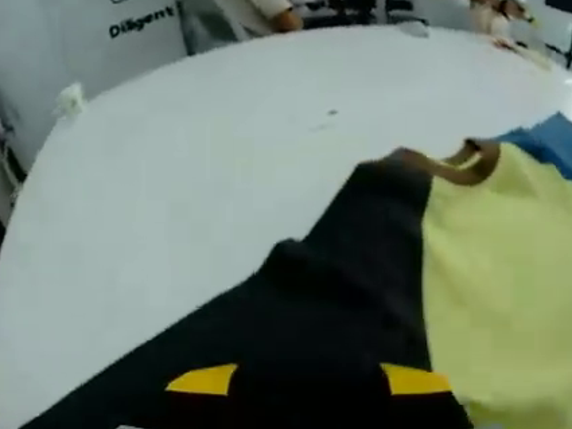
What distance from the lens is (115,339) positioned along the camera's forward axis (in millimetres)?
129

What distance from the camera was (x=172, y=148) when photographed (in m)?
0.239

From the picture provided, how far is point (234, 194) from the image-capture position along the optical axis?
22.4 centimetres

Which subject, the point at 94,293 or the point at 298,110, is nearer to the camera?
the point at 94,293

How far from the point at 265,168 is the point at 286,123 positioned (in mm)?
88

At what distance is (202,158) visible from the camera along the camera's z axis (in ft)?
0.789

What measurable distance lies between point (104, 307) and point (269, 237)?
12.4 cm

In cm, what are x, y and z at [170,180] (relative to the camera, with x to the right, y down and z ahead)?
(-9.2, -2.8, 21.4)

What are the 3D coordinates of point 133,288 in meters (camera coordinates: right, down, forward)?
(-0.093, 0.042, 0.153)

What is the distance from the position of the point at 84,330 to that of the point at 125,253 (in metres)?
0.057

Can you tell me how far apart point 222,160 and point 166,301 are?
134 millimetres

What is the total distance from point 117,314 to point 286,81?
374 mm

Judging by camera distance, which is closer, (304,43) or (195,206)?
(195,206)

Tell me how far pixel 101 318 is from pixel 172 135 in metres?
0.177

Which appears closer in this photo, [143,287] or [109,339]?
[109,339]

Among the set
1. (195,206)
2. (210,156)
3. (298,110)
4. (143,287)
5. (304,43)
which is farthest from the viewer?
(304,43)

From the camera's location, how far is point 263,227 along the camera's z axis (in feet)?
0.692

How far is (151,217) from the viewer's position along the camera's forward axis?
0.188 metres

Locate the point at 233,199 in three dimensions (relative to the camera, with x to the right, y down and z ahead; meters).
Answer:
(-0.041, -0.012, 0.220)

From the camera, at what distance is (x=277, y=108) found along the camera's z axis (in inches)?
13.09

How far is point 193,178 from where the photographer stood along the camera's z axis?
0.730ft

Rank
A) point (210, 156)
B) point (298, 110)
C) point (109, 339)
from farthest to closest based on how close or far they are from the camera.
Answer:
point (298, 110) → point (210, 156) → point (109, 339)

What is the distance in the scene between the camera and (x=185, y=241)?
0.184 metres
